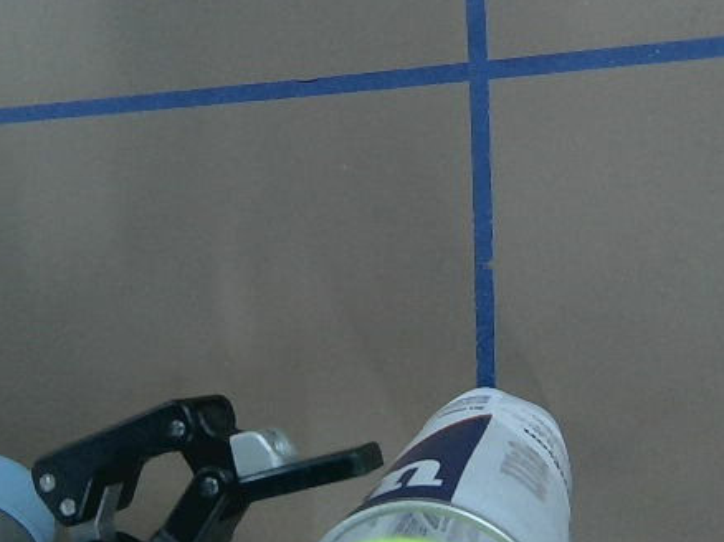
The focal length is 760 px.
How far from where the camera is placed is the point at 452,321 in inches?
16.31

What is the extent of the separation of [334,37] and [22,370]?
0.287 meters

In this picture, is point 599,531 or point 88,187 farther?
point 88,187

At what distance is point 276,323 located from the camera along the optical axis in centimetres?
44.0

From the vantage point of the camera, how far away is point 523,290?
404 millimetres

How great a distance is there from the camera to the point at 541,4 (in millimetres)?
398

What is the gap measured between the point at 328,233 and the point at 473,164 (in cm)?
8.9

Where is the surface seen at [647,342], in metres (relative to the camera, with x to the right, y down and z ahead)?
(0.144, 0.036, 0.390)

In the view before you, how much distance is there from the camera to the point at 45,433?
0.480m

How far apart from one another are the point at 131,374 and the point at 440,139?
23.3cm

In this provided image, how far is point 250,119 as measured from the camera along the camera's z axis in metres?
0.440

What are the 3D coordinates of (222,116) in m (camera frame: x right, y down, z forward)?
(-0.082, -0.091, 0.445)

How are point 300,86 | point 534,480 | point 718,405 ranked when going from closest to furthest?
1. point 534,480
2. point 718,405
3. point 300,86

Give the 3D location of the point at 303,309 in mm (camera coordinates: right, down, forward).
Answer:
(-34, 22, 435)

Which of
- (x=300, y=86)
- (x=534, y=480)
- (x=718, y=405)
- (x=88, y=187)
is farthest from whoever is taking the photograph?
(x=88, y=187)

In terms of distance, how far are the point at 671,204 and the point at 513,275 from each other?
8.6cm

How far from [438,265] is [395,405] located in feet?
0.267

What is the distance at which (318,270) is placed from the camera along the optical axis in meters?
0.432

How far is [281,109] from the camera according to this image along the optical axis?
43.5 cm

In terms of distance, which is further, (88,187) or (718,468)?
(88,187)

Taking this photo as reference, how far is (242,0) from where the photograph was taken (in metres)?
0.439

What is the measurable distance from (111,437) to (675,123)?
1.010 feet

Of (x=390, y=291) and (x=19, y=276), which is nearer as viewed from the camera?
(x=390, y=291)
